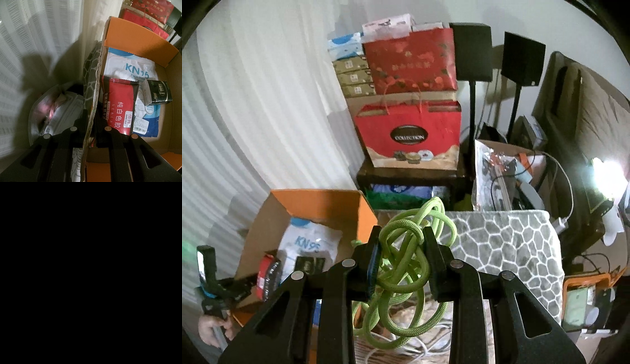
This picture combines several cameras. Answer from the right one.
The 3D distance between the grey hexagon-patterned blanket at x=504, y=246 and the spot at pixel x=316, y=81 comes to 67 centimetres.
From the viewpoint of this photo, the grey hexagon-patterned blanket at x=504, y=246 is 25 centimetres away.
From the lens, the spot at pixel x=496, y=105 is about 80 centimetres away.
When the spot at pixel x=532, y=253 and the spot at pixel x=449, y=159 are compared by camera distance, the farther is the spot at pixel x=449, y=159.
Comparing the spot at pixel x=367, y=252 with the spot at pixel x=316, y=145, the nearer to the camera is the spot at pixel x=367, y=252.
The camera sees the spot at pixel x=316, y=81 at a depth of 44 centimetres.
